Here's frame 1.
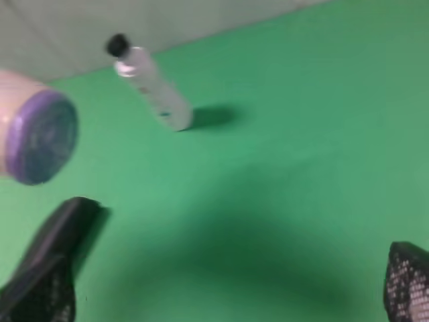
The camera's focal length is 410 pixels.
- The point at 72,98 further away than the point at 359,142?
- Yes.
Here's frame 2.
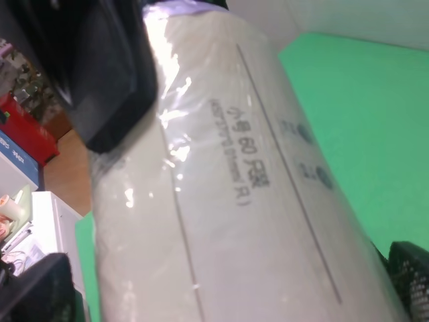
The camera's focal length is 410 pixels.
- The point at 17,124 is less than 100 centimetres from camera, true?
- No.
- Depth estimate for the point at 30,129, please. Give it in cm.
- 291.0 centimetres.
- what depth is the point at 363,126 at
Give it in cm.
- 55.1 centimetres.
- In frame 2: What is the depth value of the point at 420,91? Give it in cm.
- 54.1 centimetres.
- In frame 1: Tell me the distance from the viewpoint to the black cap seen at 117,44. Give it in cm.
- 41.3 centimetres.
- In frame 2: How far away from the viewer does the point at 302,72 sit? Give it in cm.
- 72.8 centimetres.
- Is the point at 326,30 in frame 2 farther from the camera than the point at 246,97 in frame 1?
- Yes.
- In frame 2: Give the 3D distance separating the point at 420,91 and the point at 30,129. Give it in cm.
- 284.6 centimetres.
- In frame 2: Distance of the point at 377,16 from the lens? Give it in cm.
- 62.7 centimetres.
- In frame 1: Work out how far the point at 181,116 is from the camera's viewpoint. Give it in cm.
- 53.8 centimetres.
